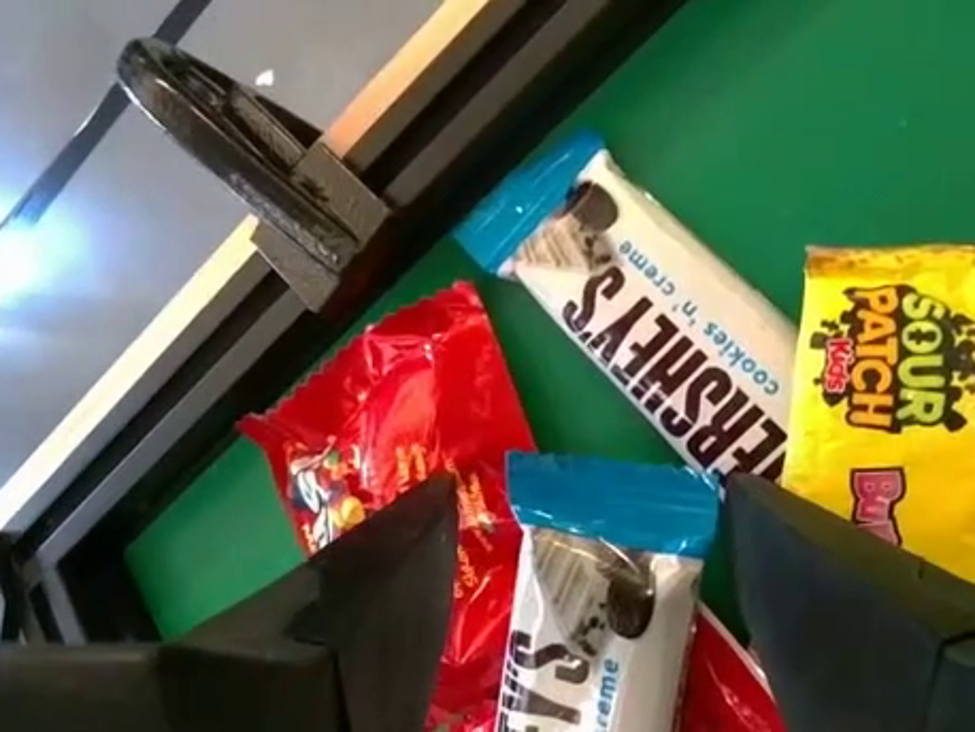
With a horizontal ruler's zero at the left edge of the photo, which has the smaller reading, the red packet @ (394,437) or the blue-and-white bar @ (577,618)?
the red packet
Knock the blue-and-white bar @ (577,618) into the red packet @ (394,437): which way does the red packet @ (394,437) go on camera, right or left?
left
